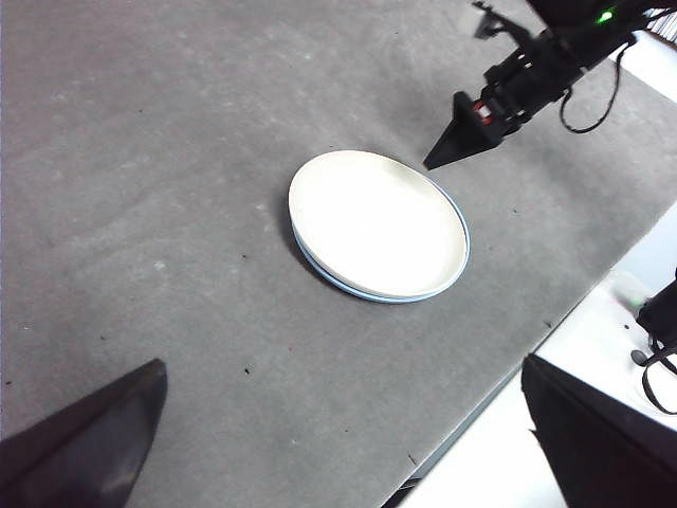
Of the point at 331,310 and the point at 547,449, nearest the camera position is the point at 547,449.
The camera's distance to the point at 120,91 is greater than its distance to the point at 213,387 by 18.5 centimeters.
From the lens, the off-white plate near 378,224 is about 53.9 centimeters away.
